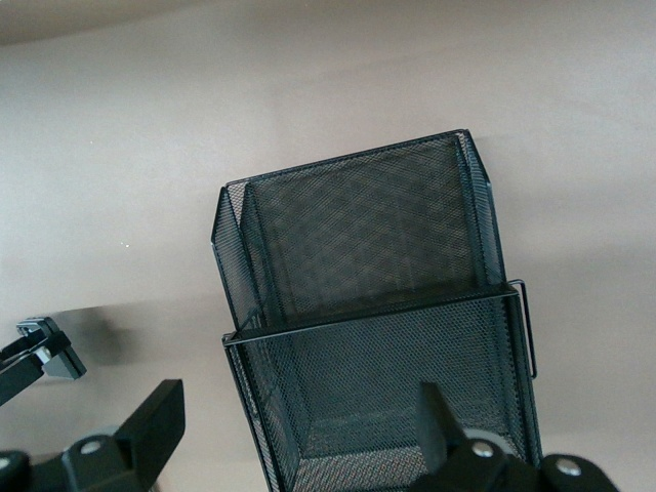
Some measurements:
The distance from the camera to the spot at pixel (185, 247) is 49.4 cm.
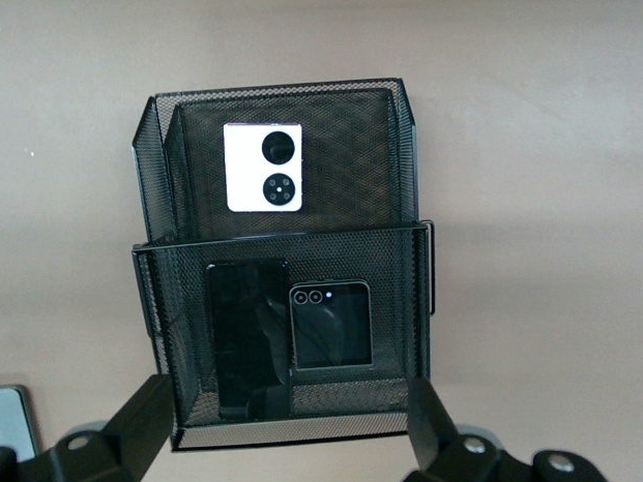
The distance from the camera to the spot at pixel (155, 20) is 43.5 cm.
